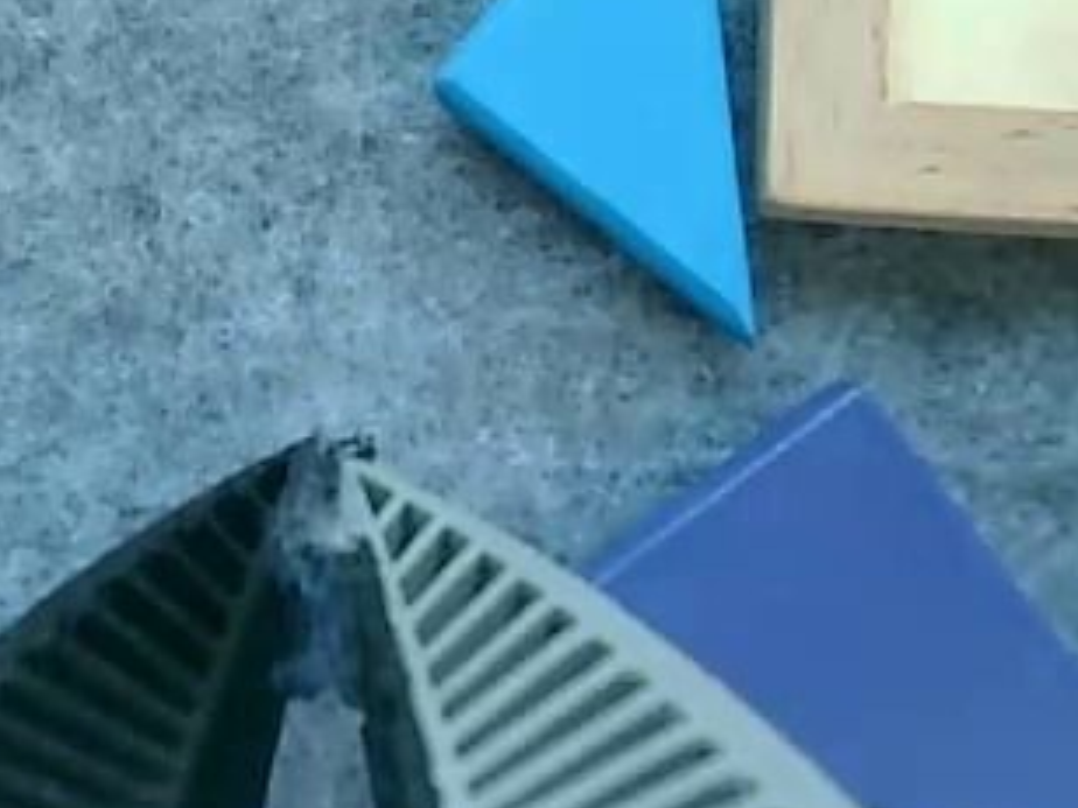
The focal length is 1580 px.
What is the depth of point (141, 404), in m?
0.136
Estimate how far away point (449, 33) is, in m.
0.138
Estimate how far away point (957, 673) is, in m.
0.118
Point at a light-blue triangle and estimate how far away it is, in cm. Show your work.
Pixel: (589, 75)
Edge pixels: (439, 92), (721, 62)
Apparent span = sqrt((721 - 439)^2 + (92 - 62)^2) = 284 px
Real span ≈ 2.3 cm
Depth = focal length * real span / apparent span = 1580 * 2.3 / 284 = 12.8 cm
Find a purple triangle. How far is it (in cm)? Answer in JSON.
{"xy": [820, 575], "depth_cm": 12.0}
